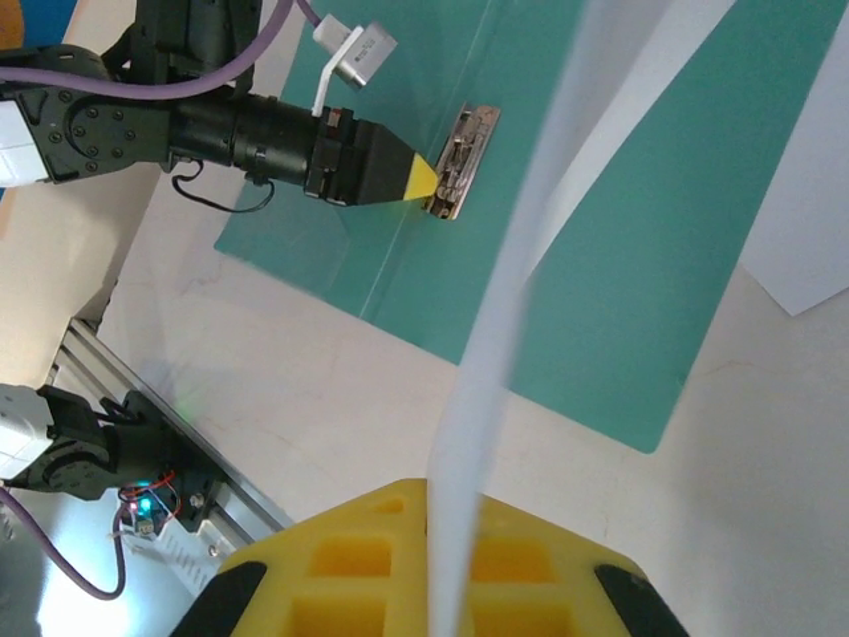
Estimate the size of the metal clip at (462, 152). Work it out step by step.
Physical span ≈ 9.6 cm
Opposite edges: (437, 215), (481, 107)
Span in pixels = sqrt((481 - 437)^2 + (215 - 107)^2) = 117 px
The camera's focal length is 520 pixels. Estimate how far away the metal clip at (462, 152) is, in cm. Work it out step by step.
Depth = focal length * physical span / span in pixels = 520 * 9.6 / 117 = 42.7 cm
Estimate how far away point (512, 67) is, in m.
0.423
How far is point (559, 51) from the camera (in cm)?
40.3
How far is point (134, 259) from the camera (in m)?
0.685
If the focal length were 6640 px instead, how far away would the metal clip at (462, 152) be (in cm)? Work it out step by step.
Depth = focal length * physical span / span in pixels = 6640 * 9.6 / 117 = 544.8 cm
